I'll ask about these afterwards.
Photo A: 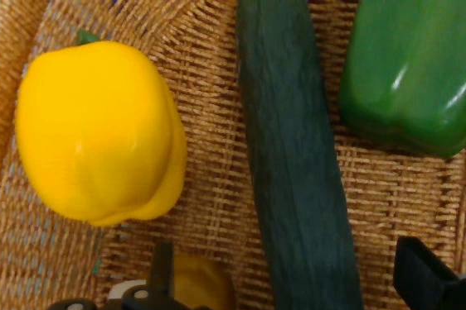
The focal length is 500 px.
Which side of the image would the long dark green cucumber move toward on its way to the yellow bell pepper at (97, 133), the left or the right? left
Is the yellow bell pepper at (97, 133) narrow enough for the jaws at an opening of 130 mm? yes
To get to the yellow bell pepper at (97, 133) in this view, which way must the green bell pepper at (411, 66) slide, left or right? left
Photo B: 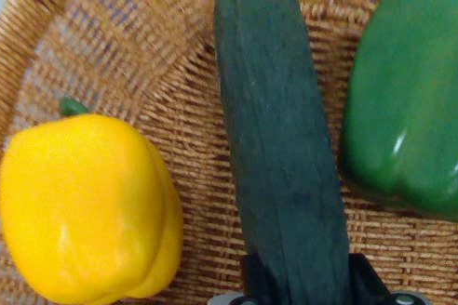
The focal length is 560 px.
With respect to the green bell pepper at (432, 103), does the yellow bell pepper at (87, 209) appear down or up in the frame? down
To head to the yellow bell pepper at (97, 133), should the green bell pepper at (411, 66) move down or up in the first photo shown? down
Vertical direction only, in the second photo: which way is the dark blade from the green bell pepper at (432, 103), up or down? down
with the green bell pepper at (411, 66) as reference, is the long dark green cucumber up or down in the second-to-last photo down
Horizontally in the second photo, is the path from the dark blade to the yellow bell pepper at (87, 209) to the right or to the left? left
